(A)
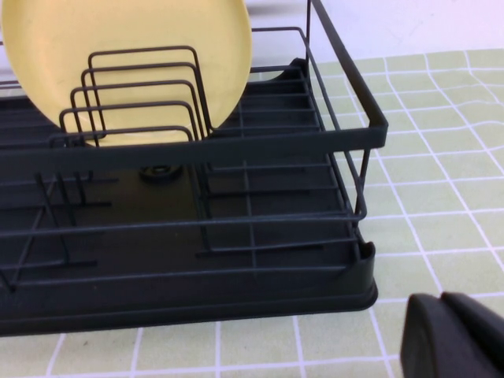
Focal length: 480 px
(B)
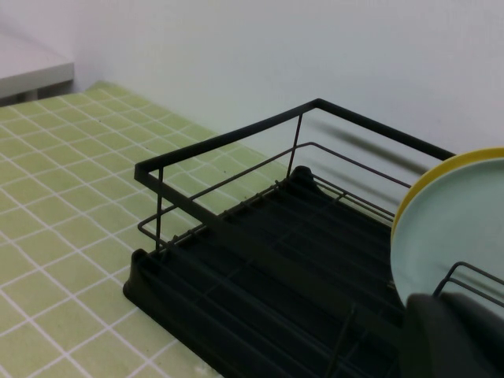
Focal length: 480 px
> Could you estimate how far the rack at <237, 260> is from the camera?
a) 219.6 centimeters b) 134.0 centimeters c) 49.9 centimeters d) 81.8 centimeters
c
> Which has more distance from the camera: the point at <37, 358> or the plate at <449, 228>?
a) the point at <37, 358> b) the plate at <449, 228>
b
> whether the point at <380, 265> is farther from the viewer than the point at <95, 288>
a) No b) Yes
b
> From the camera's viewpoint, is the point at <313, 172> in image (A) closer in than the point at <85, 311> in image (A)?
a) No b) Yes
a
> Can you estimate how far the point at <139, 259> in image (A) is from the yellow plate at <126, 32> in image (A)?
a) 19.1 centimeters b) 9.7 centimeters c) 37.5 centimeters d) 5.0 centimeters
a
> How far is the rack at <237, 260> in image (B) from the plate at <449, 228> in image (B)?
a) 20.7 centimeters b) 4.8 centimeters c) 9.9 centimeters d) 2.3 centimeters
a
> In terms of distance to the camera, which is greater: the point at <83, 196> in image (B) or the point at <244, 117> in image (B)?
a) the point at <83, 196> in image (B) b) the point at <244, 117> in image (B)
b
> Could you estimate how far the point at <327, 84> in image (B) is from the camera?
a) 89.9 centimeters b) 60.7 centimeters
b
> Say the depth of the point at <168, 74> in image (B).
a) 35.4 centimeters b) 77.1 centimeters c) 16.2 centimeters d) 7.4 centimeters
b
